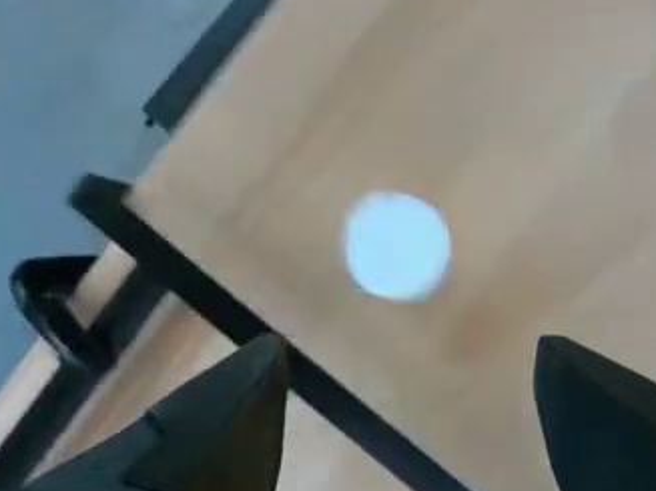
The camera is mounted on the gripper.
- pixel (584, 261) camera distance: 21.1 centimeters
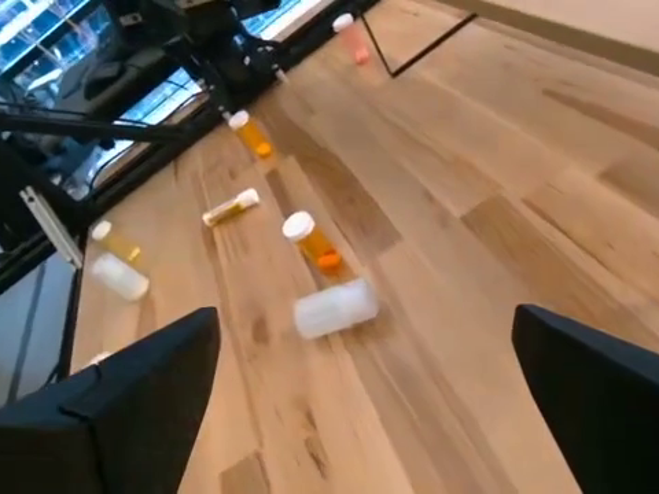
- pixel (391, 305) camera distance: 35.2 centimeters
